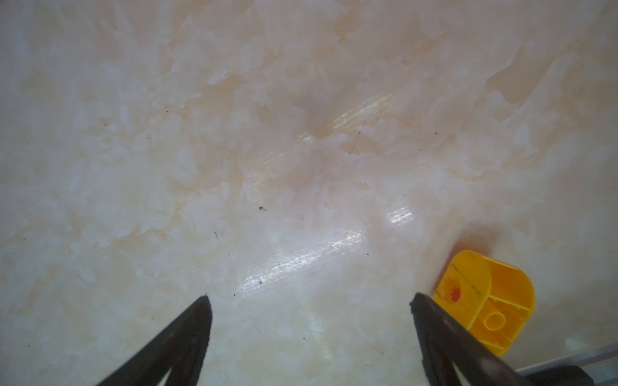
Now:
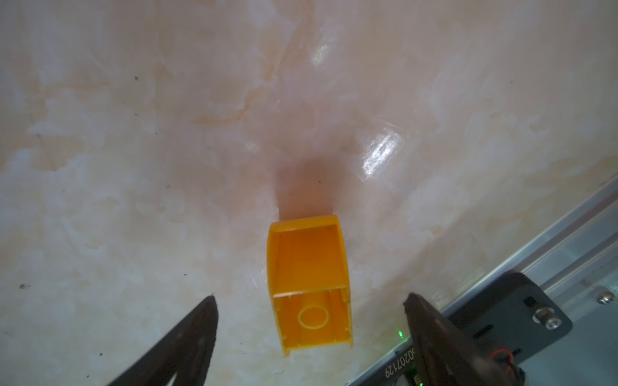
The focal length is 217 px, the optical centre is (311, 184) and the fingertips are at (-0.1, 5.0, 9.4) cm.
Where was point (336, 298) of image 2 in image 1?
[515, 315]
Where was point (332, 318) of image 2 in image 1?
[504, 327]
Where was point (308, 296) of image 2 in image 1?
[499, 306]
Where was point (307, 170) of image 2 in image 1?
[489, 227]
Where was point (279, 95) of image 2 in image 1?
[503, 179]
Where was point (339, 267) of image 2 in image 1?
[527, 295]
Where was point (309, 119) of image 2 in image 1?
[510, 200]
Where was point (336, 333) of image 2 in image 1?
[499, 339]
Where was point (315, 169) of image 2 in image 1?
[494, 229]
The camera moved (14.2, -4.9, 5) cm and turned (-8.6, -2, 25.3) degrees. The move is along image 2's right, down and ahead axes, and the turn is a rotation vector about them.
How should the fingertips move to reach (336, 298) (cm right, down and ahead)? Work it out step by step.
In image 1: (515, 315)
Lens distortion: small
Corrected for the turn = (515, 315) rotated by (8.6, 2, -25.3) degrees = (550, 182)
Shift in x = 550 - 336 = 214 px
Pixels from centre = 550 - 311 = 239 px
Depth = (focal length * move right - pixels from centre * move ahead) / shift = (217 * 14.2 - 239 * 5) / 214 = (3081.4 - 1195) / 214 = 1886.4 / 214 = 8.8 cm
Right of the camera: about 1.0 cm
Down from the camera: about 4.4 cm
Offset = (right, down, depth) - fingertips = (1.0, 4.4, 8.8) - (-0.1, 5.0, 9.4) = (1.1, -0.6, -0.6) cm
Would the fingertips close on that exact spot? yes
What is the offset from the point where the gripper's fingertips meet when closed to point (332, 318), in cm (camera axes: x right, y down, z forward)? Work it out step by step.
In image 1: (504, 327)
Lens distortion: small
Corrected for the turn = (504, 327) rotated by (8.6, 2, -25.3) degrees = (542, 197)
Shift in x = 542 - 332 = 210 px
Pixels from centre = 542 - 311 = 231 px
Depth = (focal length * move right - pixels from centre * move ahead) / shift = (217 * 14.2 - 231 * 5) / 210 = (3081.4 - 1155) / 210 = 1926.4 / 210 = 9.2 cm
Right of the camera: about 0.9 cm
Down from the camera: about 5.3 cm
Offset = (right, down, depth) - fingertips = (0.9, 5.3, 9.2) - (-0.1, 5.0, 9.4) = (1.0, 0.3, -0.2) cm
Would the fingertips close on that exact spot? yes
